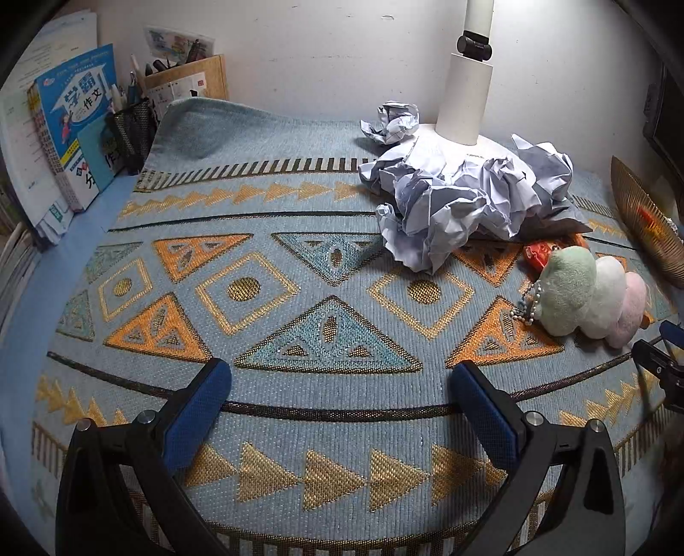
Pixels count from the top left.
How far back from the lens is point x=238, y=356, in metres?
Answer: ~0.12 m
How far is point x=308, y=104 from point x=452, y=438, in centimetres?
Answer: ~35 cm
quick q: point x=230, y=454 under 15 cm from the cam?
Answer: Yes
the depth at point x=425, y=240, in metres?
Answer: ~0.13 m
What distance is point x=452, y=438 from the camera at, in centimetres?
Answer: ~9 cm
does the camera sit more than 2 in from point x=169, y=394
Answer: Yes
